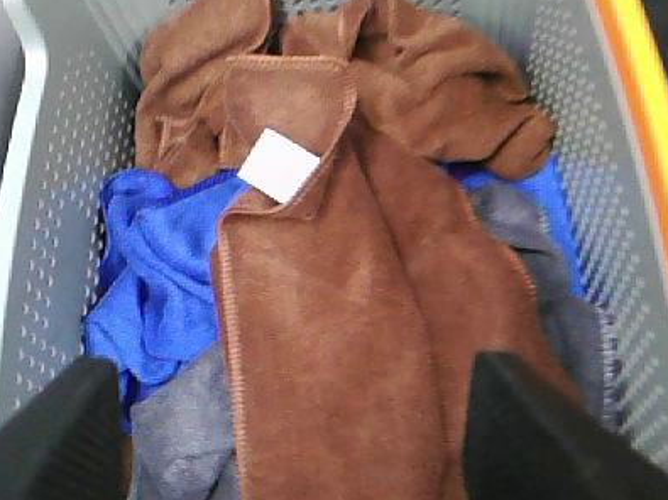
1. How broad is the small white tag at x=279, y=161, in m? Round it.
~0.03 m.
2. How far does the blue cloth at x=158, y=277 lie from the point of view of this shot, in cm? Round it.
~42 cm.
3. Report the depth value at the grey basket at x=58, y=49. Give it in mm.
~416 mm.
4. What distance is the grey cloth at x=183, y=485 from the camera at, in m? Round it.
~0.38 m.
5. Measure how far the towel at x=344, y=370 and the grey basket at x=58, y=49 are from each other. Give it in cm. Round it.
~21 cm.
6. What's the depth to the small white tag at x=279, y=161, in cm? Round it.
~38 cm.
